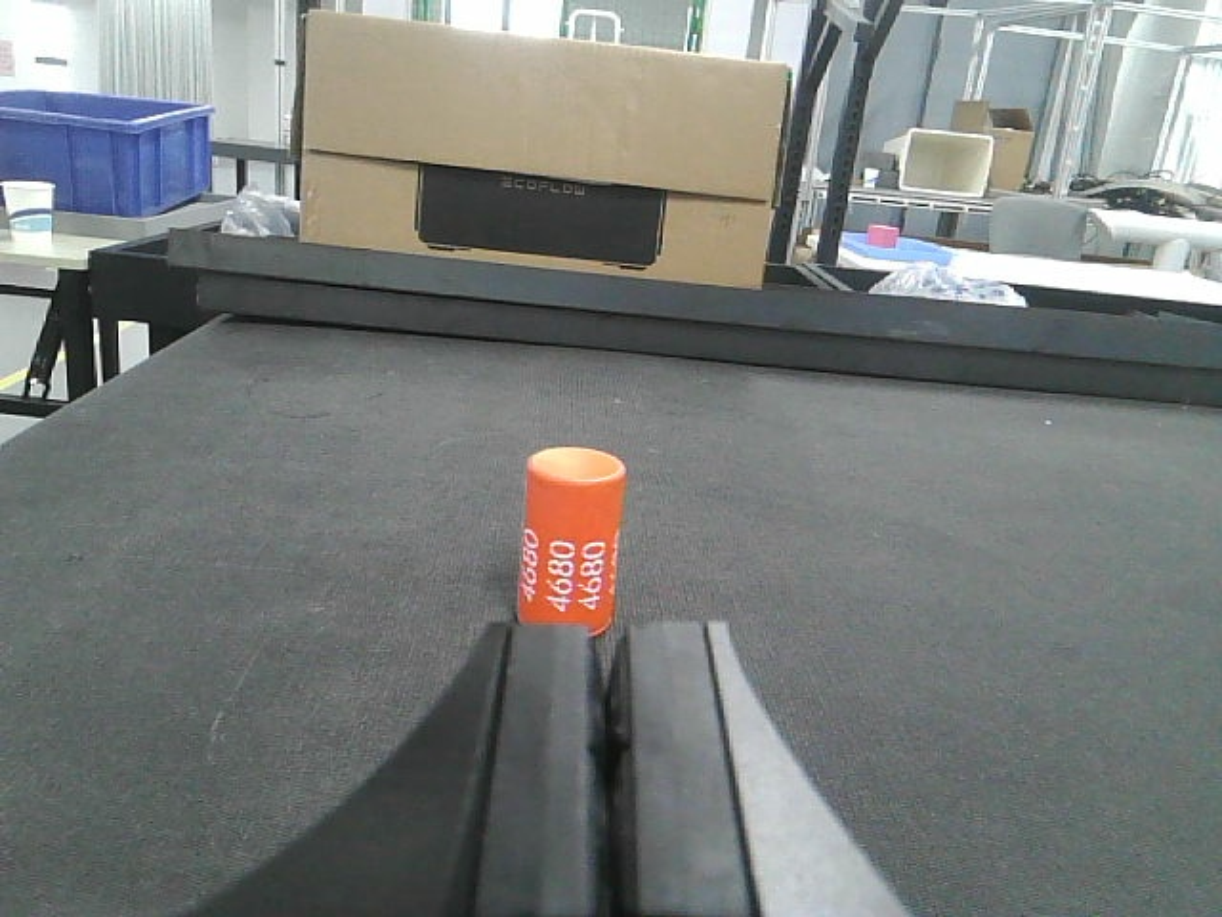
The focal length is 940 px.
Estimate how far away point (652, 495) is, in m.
0.606
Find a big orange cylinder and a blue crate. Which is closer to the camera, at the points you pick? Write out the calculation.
Big orange cylinder: at (575, 486), depth ≈ 41.2 cm
Blue crate: at (121, 157), depth ≈ 133.5 cm
Comparison: 41.2 < 133.5
Closer to the camera: big orange cylinder
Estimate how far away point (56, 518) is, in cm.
50.3
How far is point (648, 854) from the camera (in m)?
0.075
